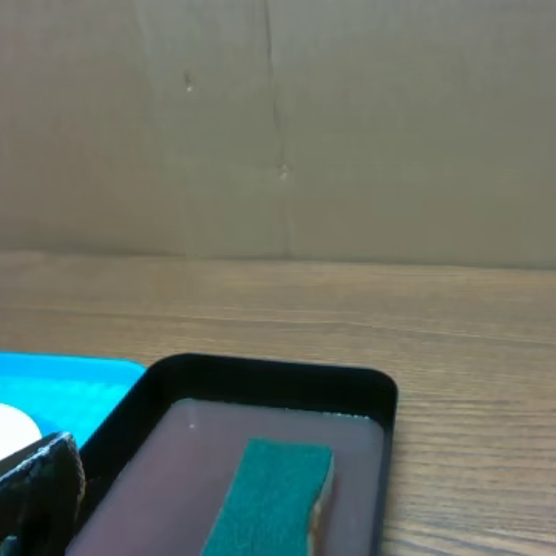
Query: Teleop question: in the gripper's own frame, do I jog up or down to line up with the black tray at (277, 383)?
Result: down
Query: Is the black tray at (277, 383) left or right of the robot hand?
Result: left
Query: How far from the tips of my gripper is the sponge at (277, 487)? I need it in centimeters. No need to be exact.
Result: 20 centimeters
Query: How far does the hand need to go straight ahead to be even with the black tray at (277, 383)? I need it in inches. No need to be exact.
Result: 9 inches
